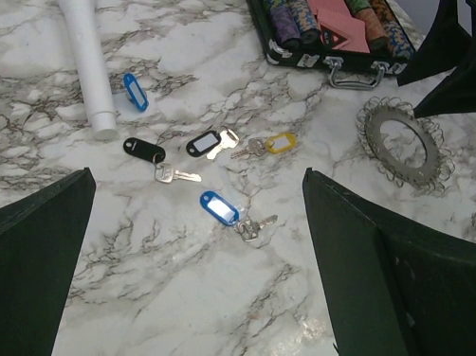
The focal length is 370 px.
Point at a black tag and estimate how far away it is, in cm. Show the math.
Position in the image: (146, 151)
Endpoints: (123, 143), (164, 157)
Apparent span = √((164 - 123)² + (157 - 143)²) = 43 px
Actual span ≈ 4.9 cm
Distance = focal length · actual span / apparent span = 370 · 4.9 / 43 = 42.2 cm
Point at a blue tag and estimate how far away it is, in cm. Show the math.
Position in the image: (211, 200)
Endpoints: (202, 194), (236, 221)
Apparent span = √((236 - 202)² + (221 - 194)²) = 43 px
Actual span ≈ 4.8 cm
Distance = focal length · actual span / apparent span = 370 · 4.8 / 43 = 41.3 cm
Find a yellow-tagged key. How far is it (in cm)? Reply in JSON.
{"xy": [283, 142], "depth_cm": 49.1}
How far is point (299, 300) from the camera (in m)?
0.389
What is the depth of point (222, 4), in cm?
60.1
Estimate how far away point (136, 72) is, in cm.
47.3
